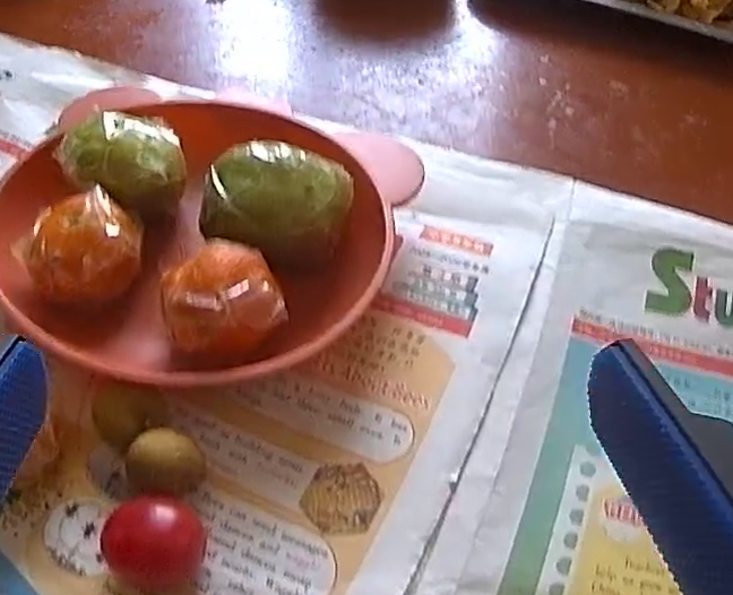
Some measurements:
(1) What distance separates the surface at (563,63) from the surface at (360,155) in cm? Just the number.
Solution: 16.0
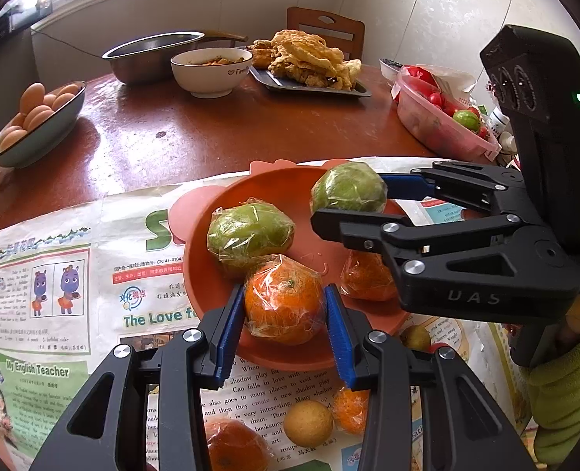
(2) What distance separates the surface at (157,331) from the surface at (115,158) in cm? Just the number.
Solution: 18.4
